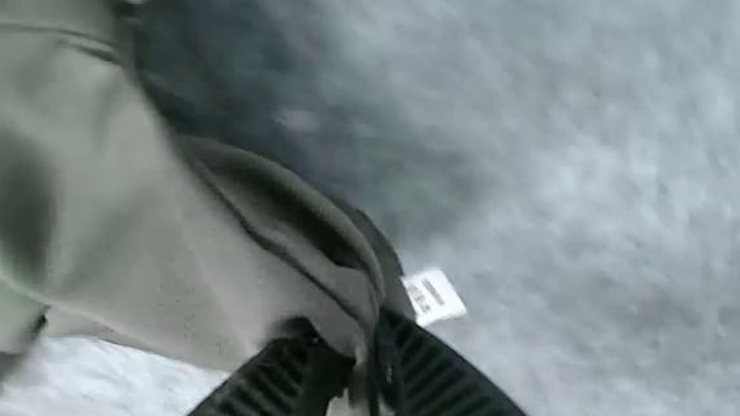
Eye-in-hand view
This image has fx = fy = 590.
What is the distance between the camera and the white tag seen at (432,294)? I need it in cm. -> By my estimate, the white tag seen at (432,294) is 19.8cm from the camera.
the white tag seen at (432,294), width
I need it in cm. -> The real width of the white tag seen at (432,294) is roughly 1.5cm.
